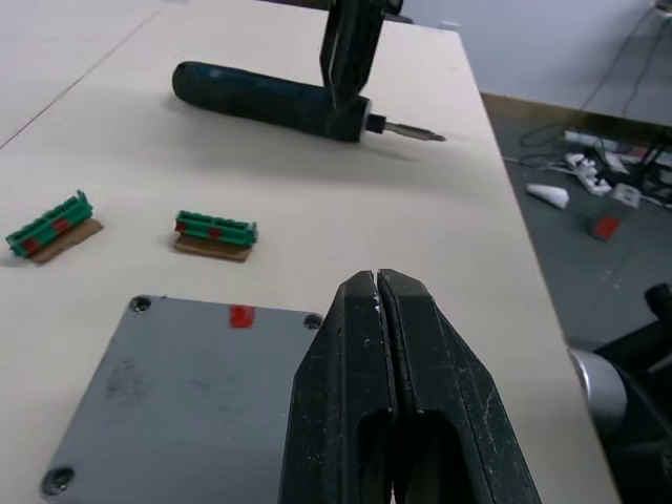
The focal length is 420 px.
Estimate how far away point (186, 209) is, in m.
0.26
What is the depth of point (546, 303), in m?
0.24
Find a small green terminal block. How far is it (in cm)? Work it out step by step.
Pixel: (36, 235)
Endpoints: (43, 214), (57, 236)
Size in the image = sqrt((57 - 43)^2 + (236 - 214)^2) = 26 px
Physical size: about 1.4 cm
Depth = focal length * physical size / size in the image = 420 * 1.4 / 26 = 22.6 cm
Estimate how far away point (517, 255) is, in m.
0.27
